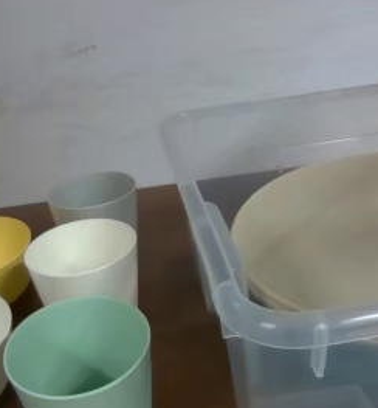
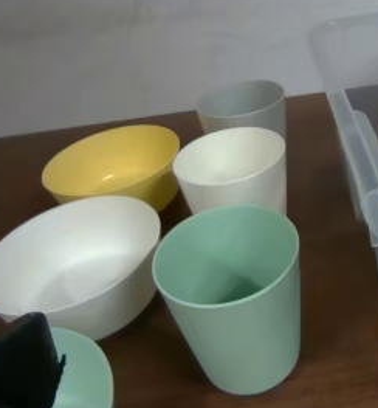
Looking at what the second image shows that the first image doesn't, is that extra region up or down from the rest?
down
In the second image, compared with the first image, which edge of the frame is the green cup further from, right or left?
left
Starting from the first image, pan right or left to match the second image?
left
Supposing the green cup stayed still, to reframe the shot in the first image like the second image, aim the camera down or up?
down
